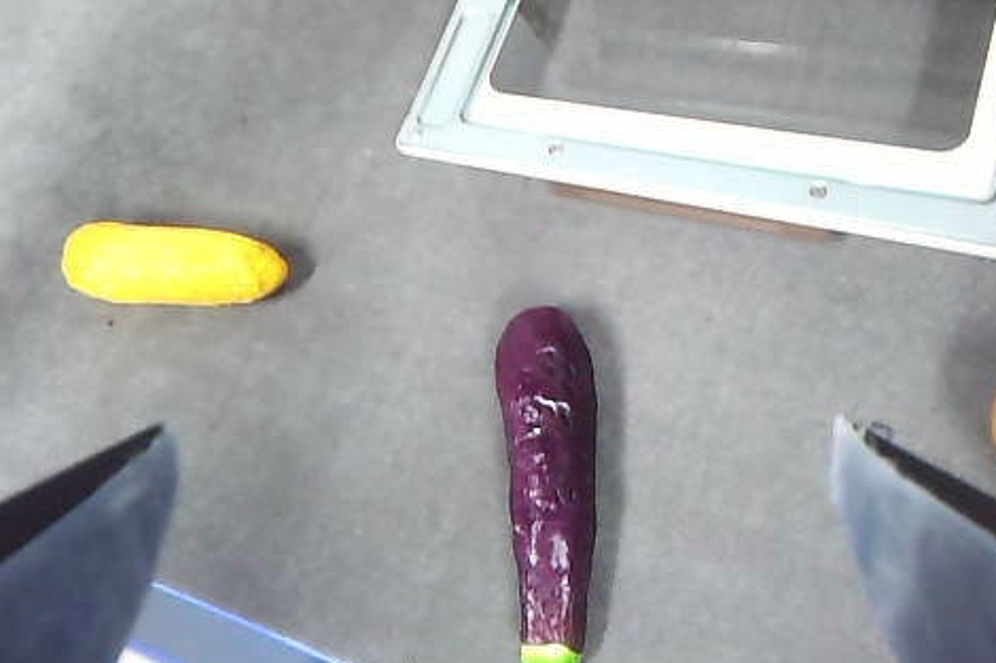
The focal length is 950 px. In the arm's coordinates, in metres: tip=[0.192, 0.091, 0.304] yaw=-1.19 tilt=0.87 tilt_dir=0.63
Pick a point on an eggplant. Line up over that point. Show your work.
Eggplant: pixel (547, 388)
Spot straight below the gripper: (708, 642)
Error right in the image ≈ -0.058 m
Error up in the image ≈ 0.098 m
Image right, in the arm's axes = (cos(yaw), sin(yaw)) = (cos(-1.19), sin(-1.19)) = (0.372, -0.928)
Image up, in the arm's axes = (-sin(yaw), cos(yaw)) = (0.928, 0.372)
Move = error right × image right + error up × image up = -0.058 × (0.372, -0.928) + 0.098 × (0.928, 0.372) = (0.069, 0.090) m
Target = tip + move = (0.192, 0.091) + (0.069, 0.090) = (0.261, 0.181) m
Length of the move = √(0.069² + 0.090²) = 0.113 m
Lined up before moving (within 0.02 m)? 0.113 ≥ 0.02, so no
